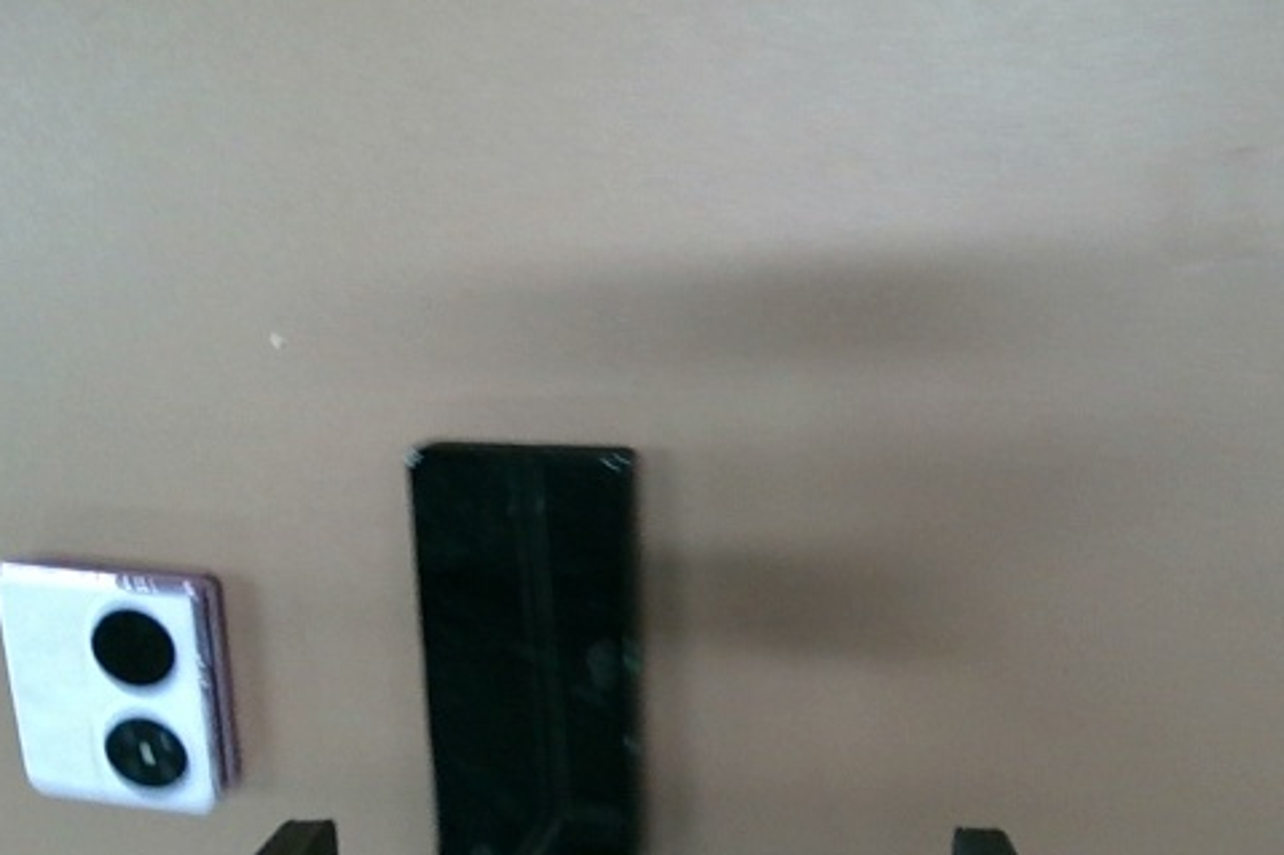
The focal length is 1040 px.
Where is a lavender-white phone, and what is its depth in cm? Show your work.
Position in the image: (119, 679)
Edge pixels: (9, 686), (229, 686)
Size in pixels = 229 − 9 = 220 px
Physical size ≈ 7.8 cm
Depth = focal length × physical size ÷ size in pixels = 1040 × 7.8 ÷ 220 = 36.9 cm
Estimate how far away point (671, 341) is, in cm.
30.7
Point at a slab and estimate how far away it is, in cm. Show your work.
Position in the image: (529, 668)
Edge pixels: (423, 675), (641, 670)
Size in pixels = √((641 − 423)² + (675 − 670)²) = 218 px
Physical size ≈ 7.2 cm
Depth = focal length × physical size ÷ size in pixels = 1040 × 7.2 ÷ 218 = 34.3 cm
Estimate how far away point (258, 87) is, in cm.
30.4
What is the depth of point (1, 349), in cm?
34.0
